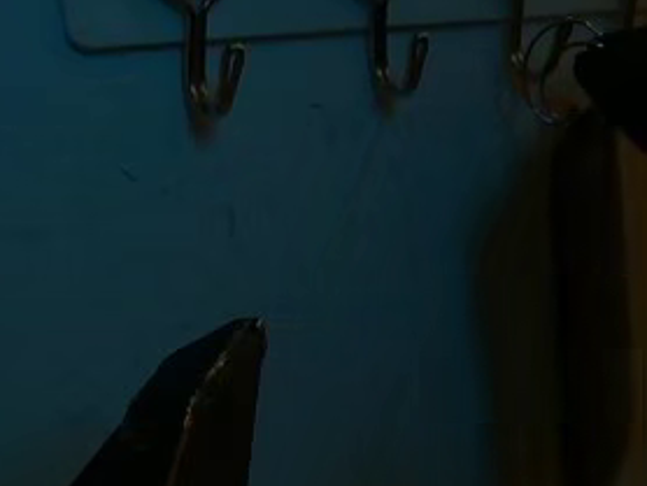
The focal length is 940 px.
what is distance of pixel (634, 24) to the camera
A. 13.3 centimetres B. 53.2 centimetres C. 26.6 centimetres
C. 26.6 centimetres
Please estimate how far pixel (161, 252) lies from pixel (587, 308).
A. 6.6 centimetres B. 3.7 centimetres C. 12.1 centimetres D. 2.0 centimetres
C. 12.1 centimetres
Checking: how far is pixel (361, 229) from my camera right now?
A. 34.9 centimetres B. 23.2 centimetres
B. 23.2 centimetres
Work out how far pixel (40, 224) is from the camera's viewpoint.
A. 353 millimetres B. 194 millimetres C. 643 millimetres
B. 194 millimetres
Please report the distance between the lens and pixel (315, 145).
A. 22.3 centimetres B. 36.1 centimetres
A. 22.3 centimetres
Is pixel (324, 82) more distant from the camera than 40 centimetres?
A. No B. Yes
A. No
